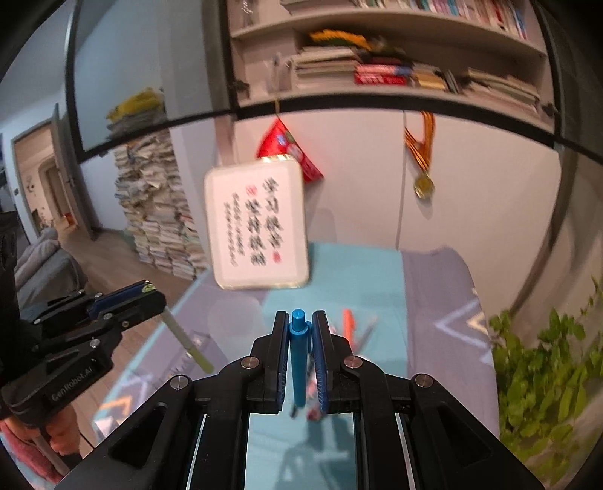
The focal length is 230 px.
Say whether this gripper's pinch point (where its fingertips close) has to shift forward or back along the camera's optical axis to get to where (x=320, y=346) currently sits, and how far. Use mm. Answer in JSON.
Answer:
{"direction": "back", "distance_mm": 39}

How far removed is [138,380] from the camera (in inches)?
10.84

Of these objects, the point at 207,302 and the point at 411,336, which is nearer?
the point at 411,336

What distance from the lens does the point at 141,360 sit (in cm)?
31.0

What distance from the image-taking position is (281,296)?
1.390 feet

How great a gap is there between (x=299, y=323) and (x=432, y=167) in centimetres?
59.6

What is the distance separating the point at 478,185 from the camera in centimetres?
47.4

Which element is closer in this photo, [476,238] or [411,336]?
[411,336]

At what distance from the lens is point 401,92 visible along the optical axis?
0.437 meters

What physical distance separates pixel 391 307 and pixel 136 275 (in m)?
1.753

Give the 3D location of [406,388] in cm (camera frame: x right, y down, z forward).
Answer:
(3.7, 4.5, 6.5)

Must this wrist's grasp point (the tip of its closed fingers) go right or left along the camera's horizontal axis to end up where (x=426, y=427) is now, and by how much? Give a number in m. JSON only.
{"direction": "right", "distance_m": 0.034}

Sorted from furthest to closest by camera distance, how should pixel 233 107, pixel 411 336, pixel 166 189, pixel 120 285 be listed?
pixel 120 285 → pixel 166 189 → pixel 233 107 → pixel 411 336

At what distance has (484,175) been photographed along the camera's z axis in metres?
0.451

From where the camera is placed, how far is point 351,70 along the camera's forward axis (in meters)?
0.477

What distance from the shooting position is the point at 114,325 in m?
0.100

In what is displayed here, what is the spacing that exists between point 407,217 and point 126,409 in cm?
79.0

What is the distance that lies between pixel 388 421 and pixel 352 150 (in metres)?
0.632

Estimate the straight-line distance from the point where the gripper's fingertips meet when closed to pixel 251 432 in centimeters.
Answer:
21.2

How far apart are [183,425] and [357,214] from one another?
0.685 metres

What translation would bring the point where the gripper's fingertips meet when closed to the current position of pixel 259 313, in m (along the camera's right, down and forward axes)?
(-0.070, 0.060, 0.262)

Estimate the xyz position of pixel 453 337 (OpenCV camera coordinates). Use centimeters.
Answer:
(24.6, 12.7, 29.5)

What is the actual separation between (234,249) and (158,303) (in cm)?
29.5

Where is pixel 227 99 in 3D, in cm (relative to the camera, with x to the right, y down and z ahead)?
(-22.8, -50.1, 58.9)

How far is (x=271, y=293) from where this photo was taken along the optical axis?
0.432 m

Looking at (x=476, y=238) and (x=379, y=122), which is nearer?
(x=379, y=122)

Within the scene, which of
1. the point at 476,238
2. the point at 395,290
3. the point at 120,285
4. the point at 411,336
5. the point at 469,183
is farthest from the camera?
the point at 120,285
